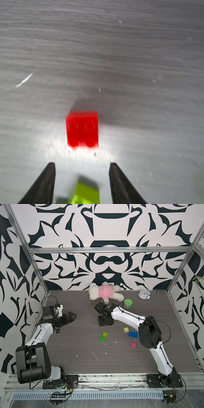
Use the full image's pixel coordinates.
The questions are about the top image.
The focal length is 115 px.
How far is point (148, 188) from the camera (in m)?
0.142
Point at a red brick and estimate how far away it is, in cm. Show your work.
Pixel: (82, 129)
Edges: (66, 130), (98, 130)
Size in pixels = 98 - 66 = 32 px
Actual size ≈ 3.2 cm
Distance from the camera = focal length · actual size / size in pixels = 115 · 3.2 / 32 = 11.5 cm
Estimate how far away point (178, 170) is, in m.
0.134
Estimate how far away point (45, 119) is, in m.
0.135
